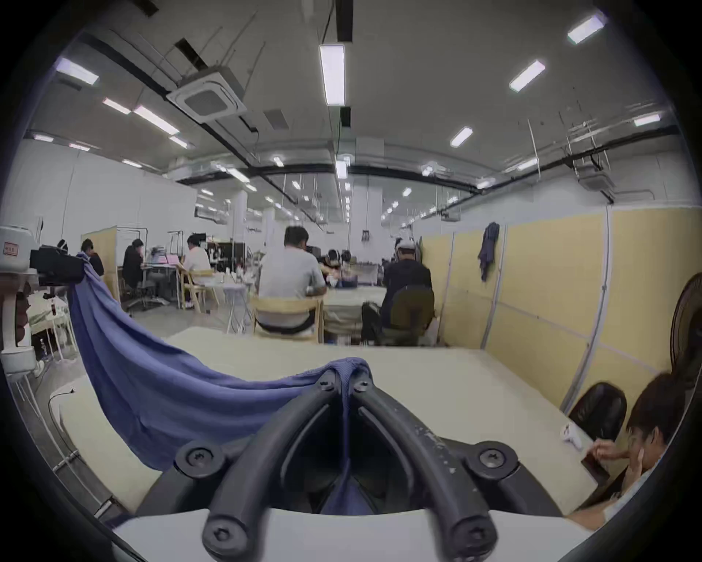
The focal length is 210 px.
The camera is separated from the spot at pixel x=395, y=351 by 116.0 centimetres.
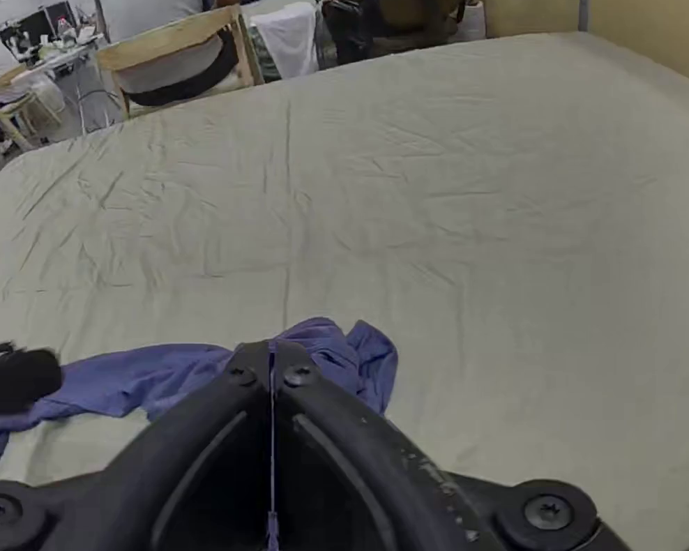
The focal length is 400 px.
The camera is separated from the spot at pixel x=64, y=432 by 35.5 centimetres.
